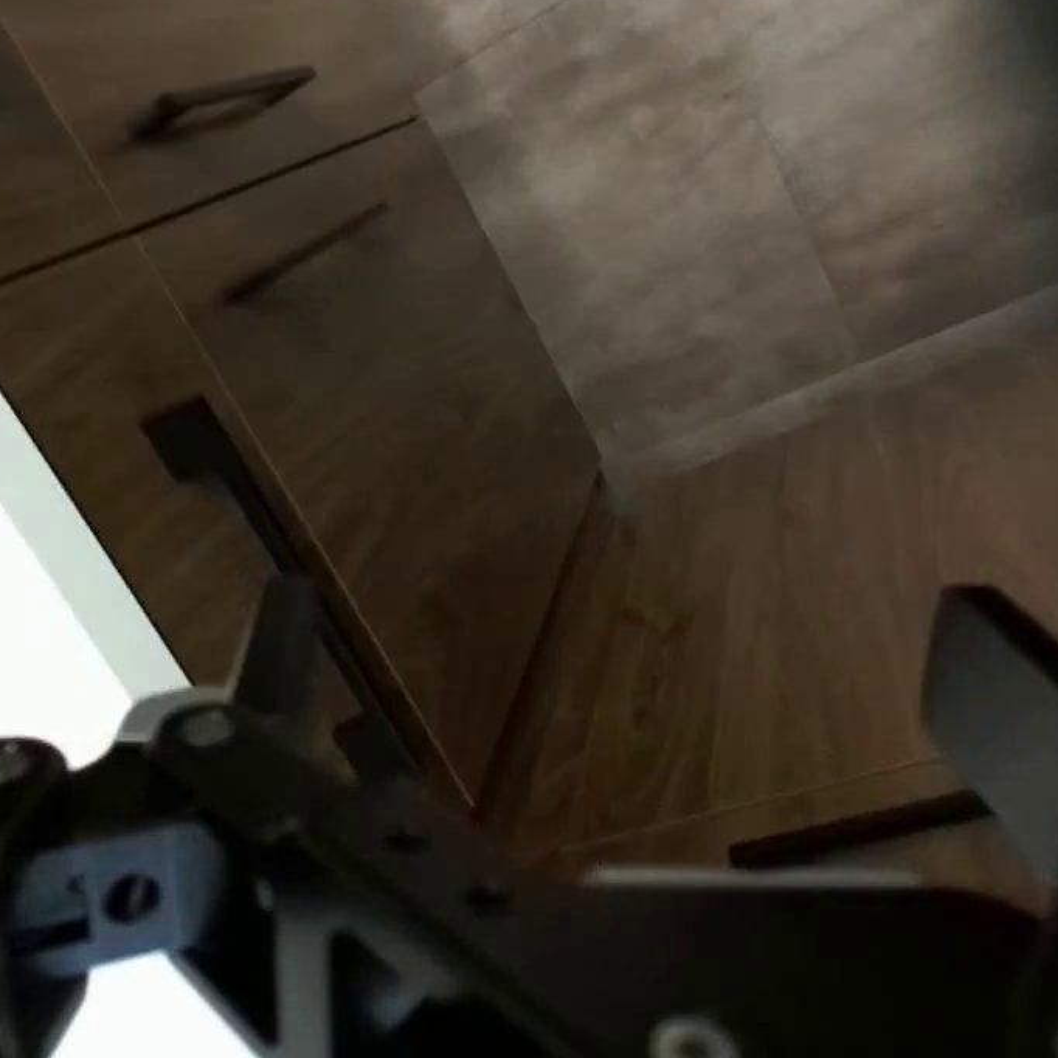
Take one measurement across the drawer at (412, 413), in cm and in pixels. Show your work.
Physical size ~ 37.9 cm
Edge pixels: (280, 178), (536, 632)
Size in pixels = sqrt((536 - 280)**2 + (632 - 178)**2) = 521 px
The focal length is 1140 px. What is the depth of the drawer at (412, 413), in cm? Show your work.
Distance from the camera = focal length * physical size / size in pixels = 1140 * 37.9 / 521 = 82.9 cm
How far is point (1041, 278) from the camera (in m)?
1.07
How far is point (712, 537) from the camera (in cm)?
96.9
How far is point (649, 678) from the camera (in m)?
0.81
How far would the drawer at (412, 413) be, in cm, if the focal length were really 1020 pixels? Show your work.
Distance from the camera = focal length * physical size / size in pixels = 1020 * 37.9 / 521 = 74.2 cm
